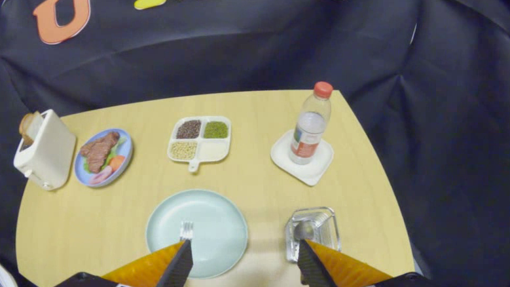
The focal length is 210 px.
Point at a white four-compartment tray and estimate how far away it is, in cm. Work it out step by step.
Pixel: (200, 141)
Endpoints: (168, 144), (230, 144)
Apparent span = 230 - 168 = 62 px
Real span ≈ 15.5 cm
Distance from the camera = focal length * real span / apparent span = 210 * 15.5 / 62 = 52.5 cm
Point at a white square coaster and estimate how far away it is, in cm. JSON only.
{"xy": [302, 160], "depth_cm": 46.6}
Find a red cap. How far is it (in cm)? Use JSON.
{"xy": [323, 90], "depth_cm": 31.7}
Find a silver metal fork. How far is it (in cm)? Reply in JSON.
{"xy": [186, 230], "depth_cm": 36.1}
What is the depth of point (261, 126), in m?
0.569
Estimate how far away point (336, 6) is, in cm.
51.1
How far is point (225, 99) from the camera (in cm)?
65.0
